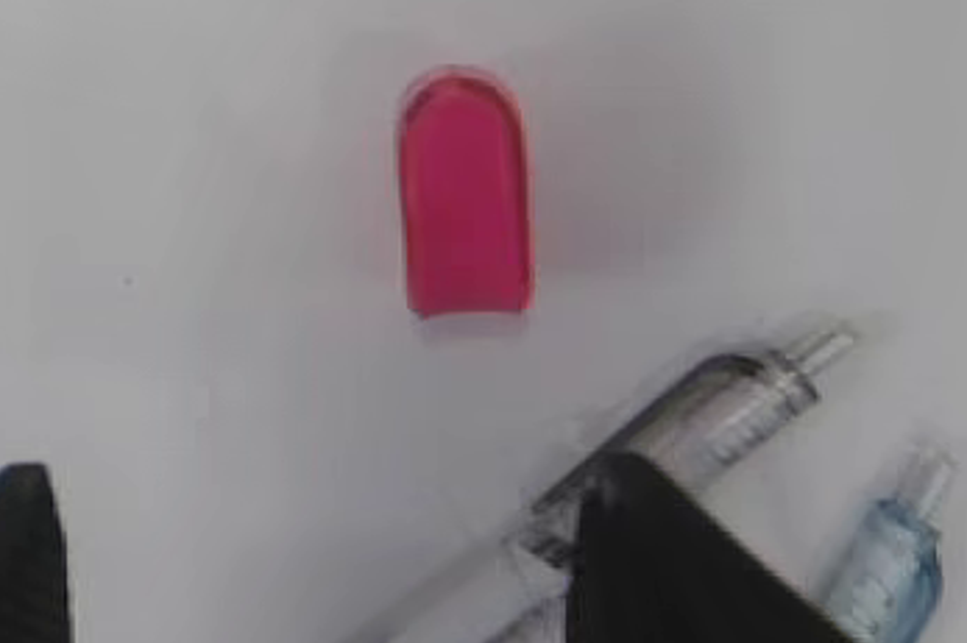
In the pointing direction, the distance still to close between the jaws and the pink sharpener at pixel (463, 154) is 3.4 inches.
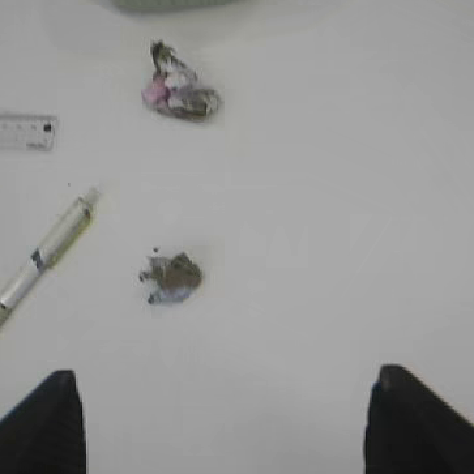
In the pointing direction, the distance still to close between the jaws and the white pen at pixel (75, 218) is 11.6 inches.
